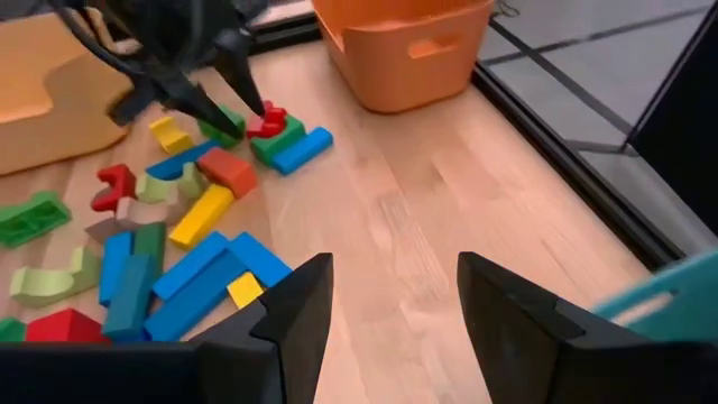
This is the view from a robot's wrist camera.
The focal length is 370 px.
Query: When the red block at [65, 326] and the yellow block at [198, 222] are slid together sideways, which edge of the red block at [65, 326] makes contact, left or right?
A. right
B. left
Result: A
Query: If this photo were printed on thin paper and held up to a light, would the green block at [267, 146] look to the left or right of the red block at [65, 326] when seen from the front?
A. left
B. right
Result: B
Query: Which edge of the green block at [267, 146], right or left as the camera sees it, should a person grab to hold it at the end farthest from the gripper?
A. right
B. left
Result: B
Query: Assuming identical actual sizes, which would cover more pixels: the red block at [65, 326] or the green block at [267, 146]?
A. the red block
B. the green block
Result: A
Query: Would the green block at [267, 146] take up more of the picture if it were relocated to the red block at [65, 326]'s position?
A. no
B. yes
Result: B
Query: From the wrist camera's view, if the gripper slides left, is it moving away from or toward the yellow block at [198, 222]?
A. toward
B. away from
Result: A
